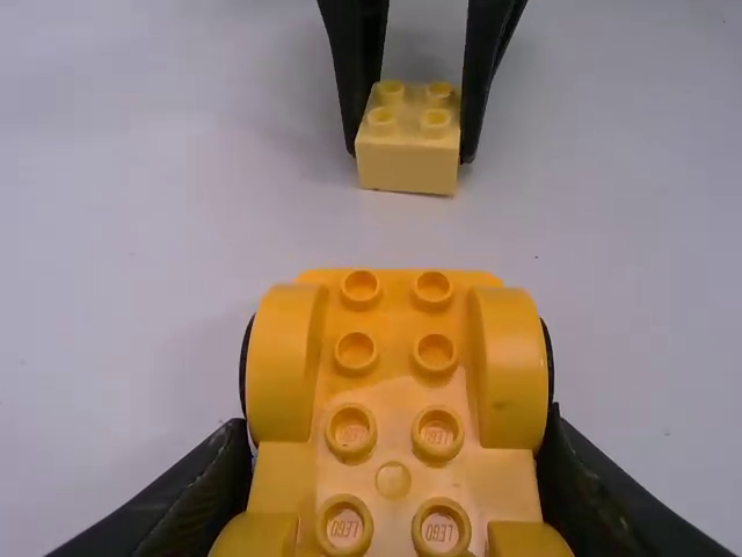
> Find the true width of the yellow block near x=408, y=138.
3.1 cm
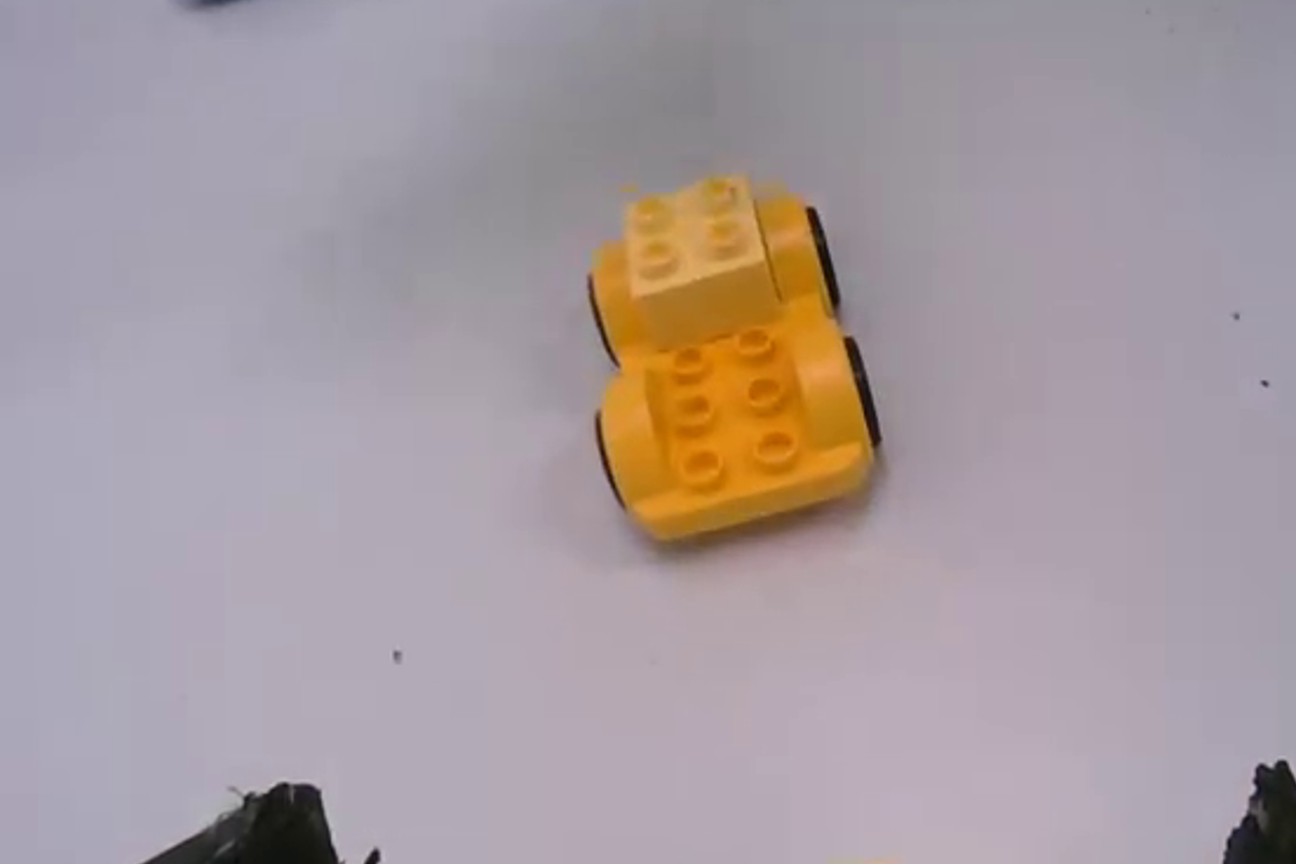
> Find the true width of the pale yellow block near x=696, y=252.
3.1 cm
